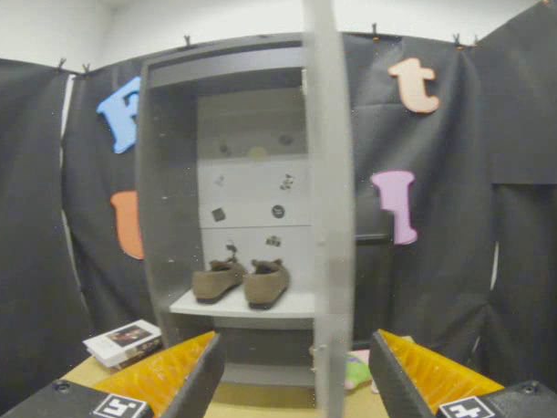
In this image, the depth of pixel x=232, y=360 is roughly 0.660 m.
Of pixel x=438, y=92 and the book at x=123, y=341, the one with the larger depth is pixel x=438, y=92.
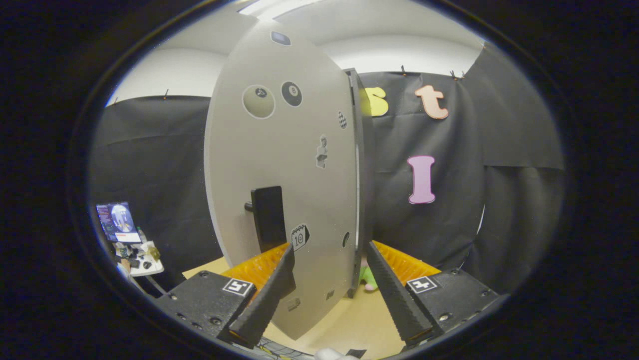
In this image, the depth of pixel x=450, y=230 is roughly 0.765 m.
